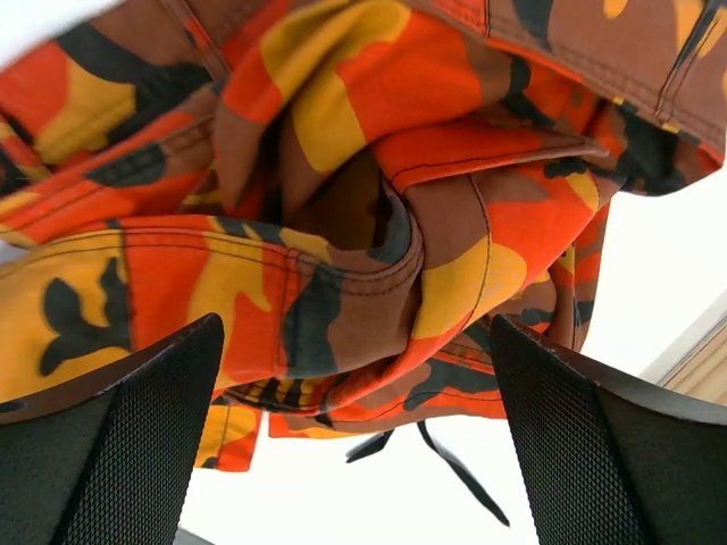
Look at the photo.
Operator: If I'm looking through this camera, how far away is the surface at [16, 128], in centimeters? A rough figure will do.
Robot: approximately 22 centimeters
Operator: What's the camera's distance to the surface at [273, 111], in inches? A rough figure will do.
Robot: approximately 7 inches
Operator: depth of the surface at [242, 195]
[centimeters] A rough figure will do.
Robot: approximately 21 centimeters
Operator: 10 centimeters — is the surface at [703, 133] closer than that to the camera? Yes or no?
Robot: no
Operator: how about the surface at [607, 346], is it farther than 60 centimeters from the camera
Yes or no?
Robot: no
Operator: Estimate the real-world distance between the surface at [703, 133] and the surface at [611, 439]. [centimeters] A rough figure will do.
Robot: approximately 20 centimeters
